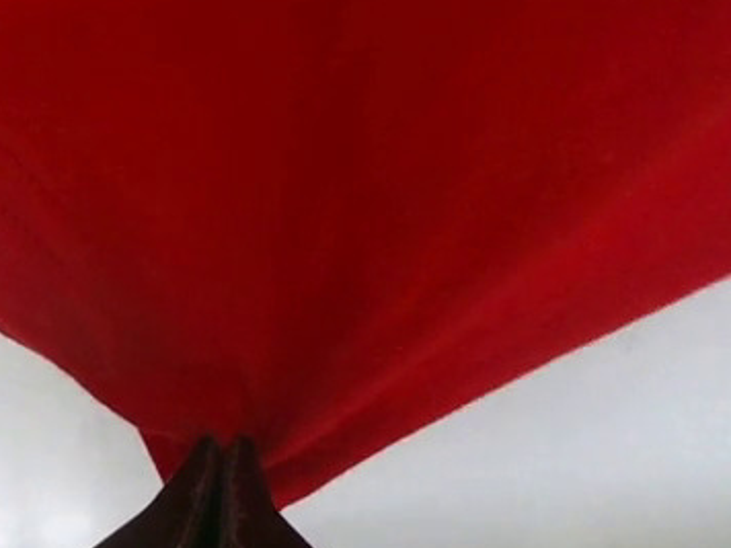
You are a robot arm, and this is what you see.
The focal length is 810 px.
(1) Next: depth of the point at (717, 376) minus depth of the point at (368, 306). Measure in cm. Just the number.
Solution: 6.8
(2) As seen in the photo, which lies farther from the camera: the point at (138, 415) or the point at (40, 126)?
Solution: point at (138, 415)
(3) For this image, is the point at (594, 99) less than 10 cm away from the camera?
Solution: No
(4) How far is the point at (315, 526) from where the picture was taken? Measure in cm. Just the number.
Solution: 22.9
